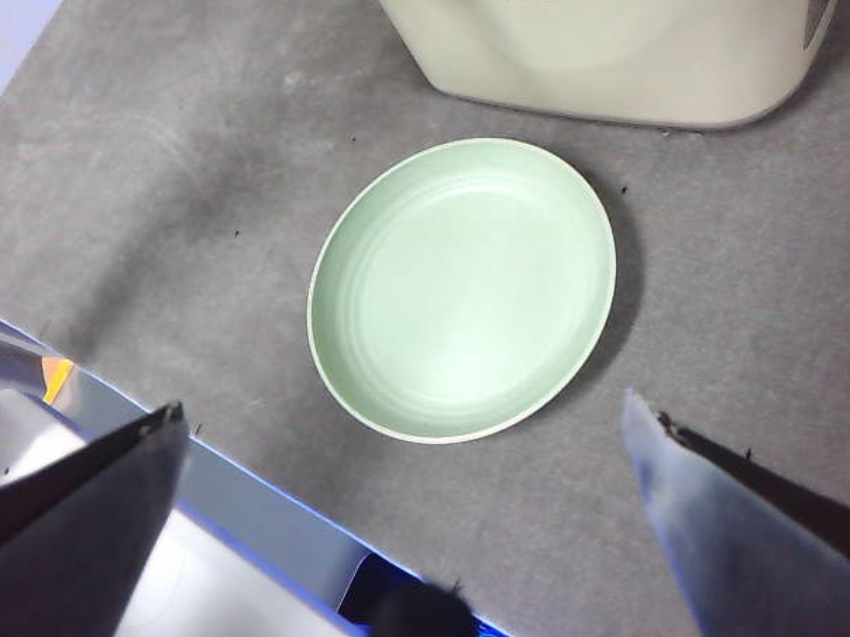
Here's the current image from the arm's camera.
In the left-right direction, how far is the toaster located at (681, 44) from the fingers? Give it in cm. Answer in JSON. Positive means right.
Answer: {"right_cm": 12.8}
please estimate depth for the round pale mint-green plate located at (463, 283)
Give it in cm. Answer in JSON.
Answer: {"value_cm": 39.9}
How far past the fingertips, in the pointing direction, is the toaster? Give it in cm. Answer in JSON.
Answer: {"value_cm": 21.1}
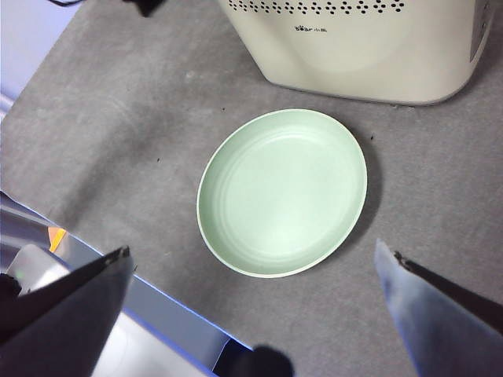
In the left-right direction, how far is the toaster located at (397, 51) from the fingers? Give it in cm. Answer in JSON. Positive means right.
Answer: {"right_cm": 11.9}
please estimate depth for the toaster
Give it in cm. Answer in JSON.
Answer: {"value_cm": 30.4}
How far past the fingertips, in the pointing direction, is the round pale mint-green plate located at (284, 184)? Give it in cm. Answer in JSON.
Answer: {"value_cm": 26.2}
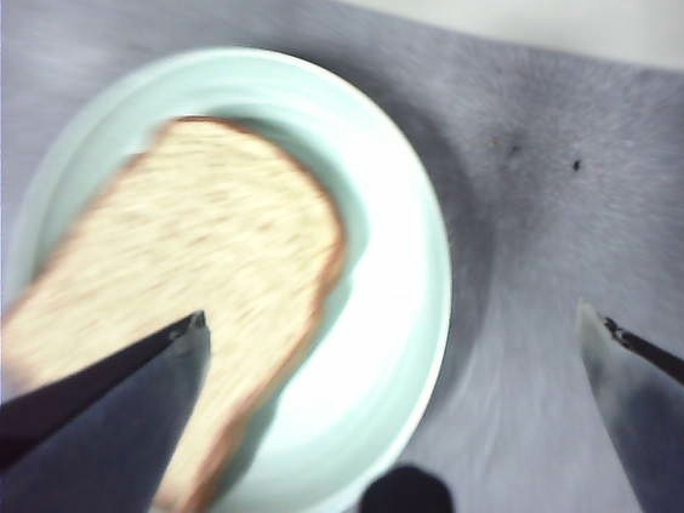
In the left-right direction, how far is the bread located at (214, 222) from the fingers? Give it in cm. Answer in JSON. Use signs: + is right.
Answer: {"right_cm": -7.5}
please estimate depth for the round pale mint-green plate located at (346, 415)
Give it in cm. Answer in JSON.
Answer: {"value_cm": 22.4}
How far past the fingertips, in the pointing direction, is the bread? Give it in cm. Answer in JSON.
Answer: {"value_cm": 9.5}
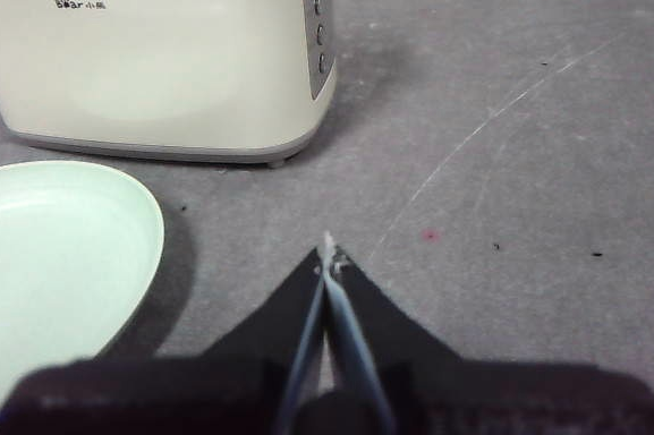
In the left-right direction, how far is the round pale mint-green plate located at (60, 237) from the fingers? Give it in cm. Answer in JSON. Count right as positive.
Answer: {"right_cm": -15.9}
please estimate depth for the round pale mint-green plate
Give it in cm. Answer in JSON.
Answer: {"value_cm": 30.6}
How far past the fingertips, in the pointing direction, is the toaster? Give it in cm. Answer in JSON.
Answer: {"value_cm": 19.1}
